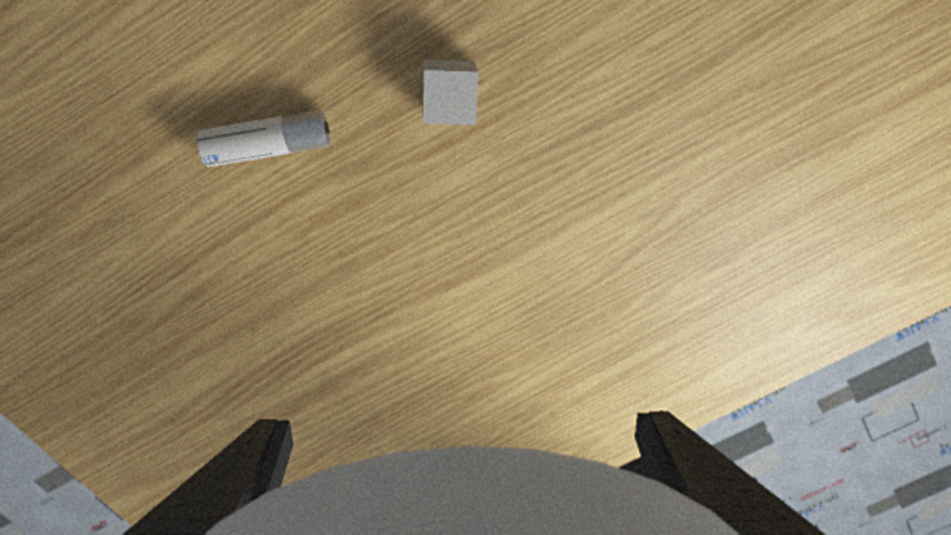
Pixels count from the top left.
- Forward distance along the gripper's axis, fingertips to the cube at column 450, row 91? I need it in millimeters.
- 285 mm
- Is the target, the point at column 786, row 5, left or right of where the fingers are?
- right
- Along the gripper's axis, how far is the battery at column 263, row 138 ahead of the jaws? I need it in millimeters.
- 288 mm
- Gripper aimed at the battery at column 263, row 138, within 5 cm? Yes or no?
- no
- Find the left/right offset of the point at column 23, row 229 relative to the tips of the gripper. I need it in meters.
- 0.262 m left
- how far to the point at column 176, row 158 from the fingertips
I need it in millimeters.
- 351 mm
